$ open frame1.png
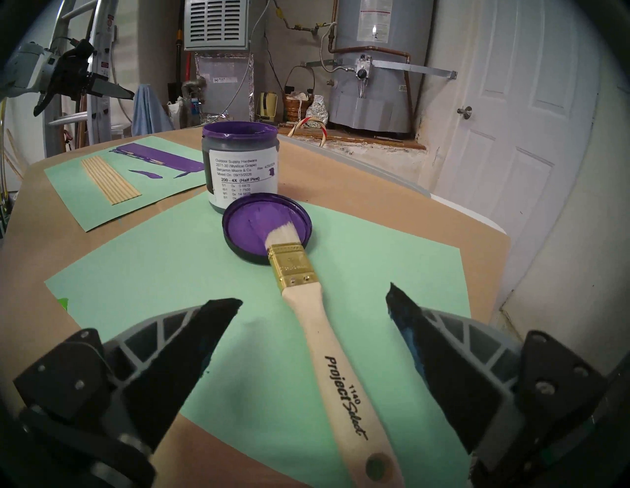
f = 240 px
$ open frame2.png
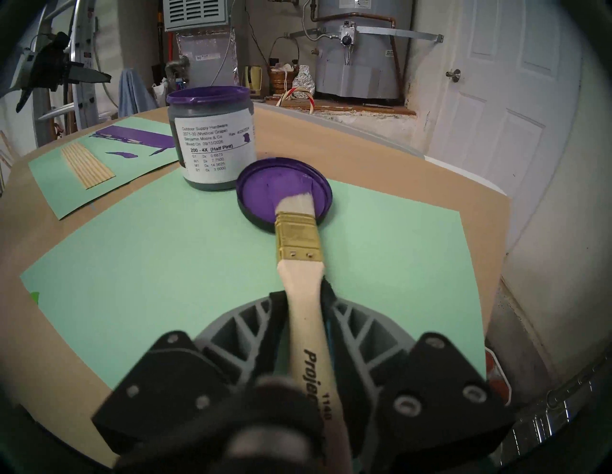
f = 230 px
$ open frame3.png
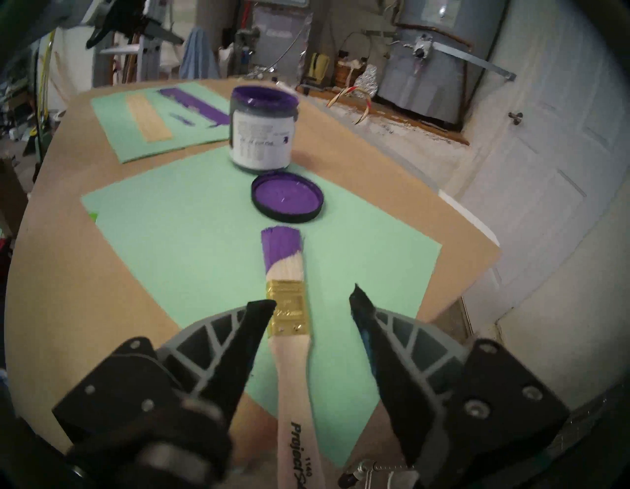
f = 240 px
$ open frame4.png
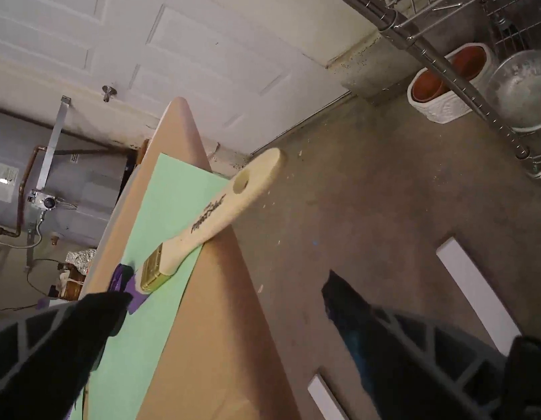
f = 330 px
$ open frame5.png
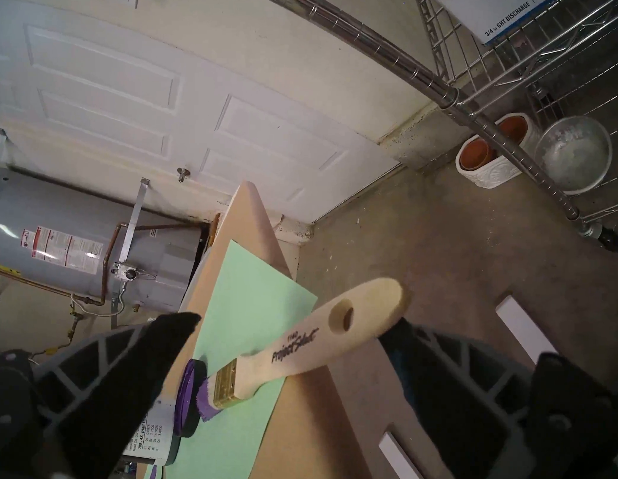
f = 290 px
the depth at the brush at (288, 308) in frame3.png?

Its depth is about 14.7 centimetres.

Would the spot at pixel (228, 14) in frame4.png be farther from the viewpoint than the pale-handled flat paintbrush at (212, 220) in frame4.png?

Yes

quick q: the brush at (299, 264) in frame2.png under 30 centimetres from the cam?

Yes

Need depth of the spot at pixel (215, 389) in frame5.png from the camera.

Roughly 17.8 centimetres.

